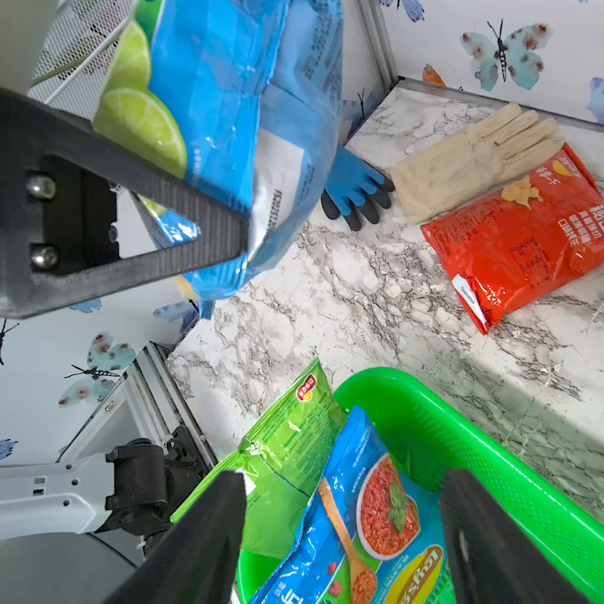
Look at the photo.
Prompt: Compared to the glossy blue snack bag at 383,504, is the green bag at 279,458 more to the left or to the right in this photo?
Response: left

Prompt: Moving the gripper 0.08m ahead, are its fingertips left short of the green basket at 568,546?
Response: yes

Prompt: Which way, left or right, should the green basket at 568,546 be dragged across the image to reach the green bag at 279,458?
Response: left

